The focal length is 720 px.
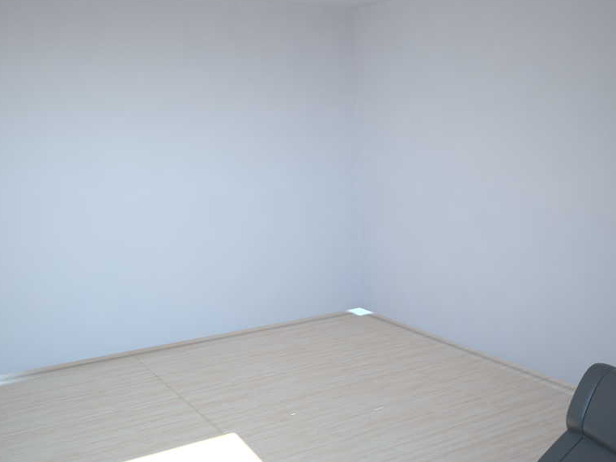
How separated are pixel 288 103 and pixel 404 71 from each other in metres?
1.08

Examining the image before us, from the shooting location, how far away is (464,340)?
232 inches

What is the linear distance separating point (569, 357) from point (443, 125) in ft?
6.87

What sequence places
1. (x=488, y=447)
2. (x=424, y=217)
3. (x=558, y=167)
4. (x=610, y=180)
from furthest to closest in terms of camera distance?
(x=424, y=217) > (x=558, y=167) > (x=610, y=180) > (x=488, y=447)

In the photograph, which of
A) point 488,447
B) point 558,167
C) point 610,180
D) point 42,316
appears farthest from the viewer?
point 42,316

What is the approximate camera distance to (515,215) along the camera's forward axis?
17.3 ft

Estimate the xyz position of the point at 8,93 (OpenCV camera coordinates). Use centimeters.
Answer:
(-219, -101, 537)

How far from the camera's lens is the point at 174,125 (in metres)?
6.02

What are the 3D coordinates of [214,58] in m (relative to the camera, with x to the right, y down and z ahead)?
(-0.79, -1.46, 6.13)

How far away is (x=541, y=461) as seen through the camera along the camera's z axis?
256 centimetres

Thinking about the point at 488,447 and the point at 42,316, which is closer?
the point at 488,447

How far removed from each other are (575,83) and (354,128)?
8.55 ft

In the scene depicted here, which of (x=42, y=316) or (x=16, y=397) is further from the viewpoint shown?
(x=42, y=316)

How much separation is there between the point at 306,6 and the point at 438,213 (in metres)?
2.24

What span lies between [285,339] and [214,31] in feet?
8.92

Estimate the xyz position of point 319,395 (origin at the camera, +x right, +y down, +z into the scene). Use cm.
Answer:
(8, 115, 503)

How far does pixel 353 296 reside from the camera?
715 cm

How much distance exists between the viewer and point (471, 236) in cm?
569

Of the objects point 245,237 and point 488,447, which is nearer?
point 488,447

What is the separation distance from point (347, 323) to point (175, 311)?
164 cm

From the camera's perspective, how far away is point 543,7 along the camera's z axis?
485 cm

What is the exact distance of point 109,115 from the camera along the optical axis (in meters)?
5.75

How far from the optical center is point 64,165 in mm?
5623
